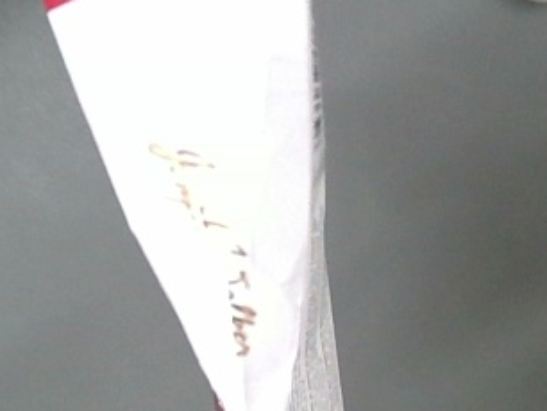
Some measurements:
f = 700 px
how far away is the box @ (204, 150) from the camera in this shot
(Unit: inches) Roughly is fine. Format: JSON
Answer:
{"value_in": 5}
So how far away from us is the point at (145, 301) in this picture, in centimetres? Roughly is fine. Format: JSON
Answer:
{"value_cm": 58}
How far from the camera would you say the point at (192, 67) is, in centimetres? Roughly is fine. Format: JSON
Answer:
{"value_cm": 12}
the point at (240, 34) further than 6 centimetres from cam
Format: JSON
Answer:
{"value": true}
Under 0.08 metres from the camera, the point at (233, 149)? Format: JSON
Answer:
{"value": false}
